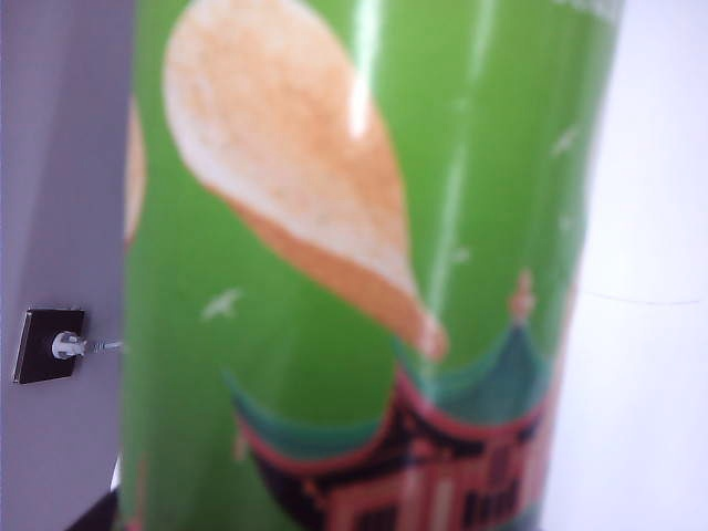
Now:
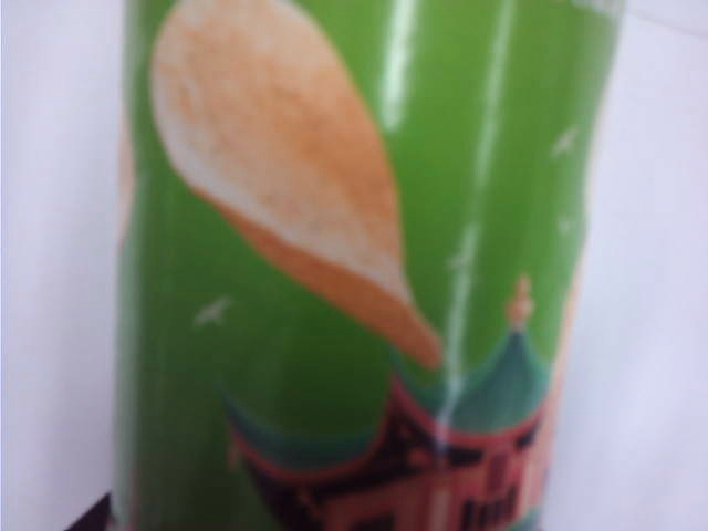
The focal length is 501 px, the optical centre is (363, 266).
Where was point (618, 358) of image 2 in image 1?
[621, 488]
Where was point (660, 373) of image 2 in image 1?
[651, 497]
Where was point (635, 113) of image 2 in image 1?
[602, 342]
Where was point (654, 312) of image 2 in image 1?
[639, 458]
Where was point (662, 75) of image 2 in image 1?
[614, 320]
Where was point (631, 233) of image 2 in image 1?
[614, 410]
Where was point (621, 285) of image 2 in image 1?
[614, 442]
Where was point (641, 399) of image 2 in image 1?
[641, 515]
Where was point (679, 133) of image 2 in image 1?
[632, 351]
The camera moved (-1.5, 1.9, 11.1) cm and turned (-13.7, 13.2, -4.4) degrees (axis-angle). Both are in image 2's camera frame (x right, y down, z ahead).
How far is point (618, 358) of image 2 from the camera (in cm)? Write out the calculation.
In image 1: (621, 488)
Lens distortion: small
Corrected for the turn = (621, 488) rotated by (13.7, -13.2, 4.4) degrees = (465, 357)
Parallax in x = 465 - 618 = -153 px
Pixels from centre = 465 - 363 = 102 px
Depth = (focal length * move right - pixels from centre * move ahead) / parallax = (501 * (-1.5) - 102 * 11.1) / (-153) = (-751.5 - 1132.2) / (-153) = -1883.7 / (-153) = 12.3 cm
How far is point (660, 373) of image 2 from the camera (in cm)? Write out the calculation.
In image 1: (651, 497)
Lens distortion: small
Corrected for the turn = (651, 497) rotated by (13.7, -13.2, 4.4) degrees = (487, 364)
Parallax in x = 487 - 660 = -173 px
Pixels from centre = 487 - 363 = 124 px
Depth = (focal length * move right - pixels from centre * move ahead) / parallax = (501 * (-1.5) - 124 * 11.1) / (-173) = (-751.5 - 1376.4) / (-173) = -2127.9 / (-173) = 12.3 cm
